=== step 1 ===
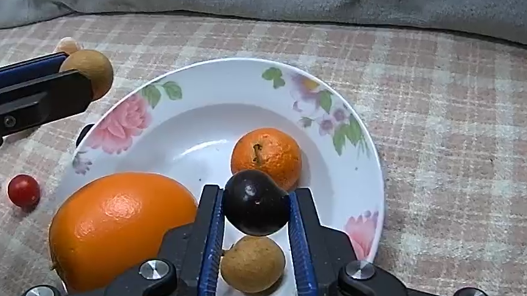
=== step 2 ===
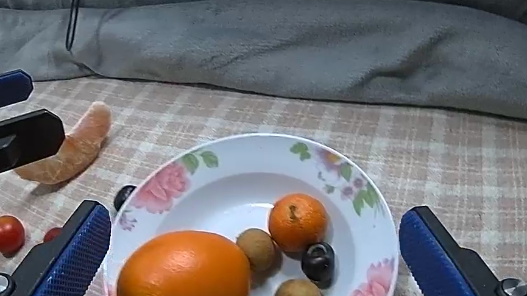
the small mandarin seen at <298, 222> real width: 3.7 centimetres.
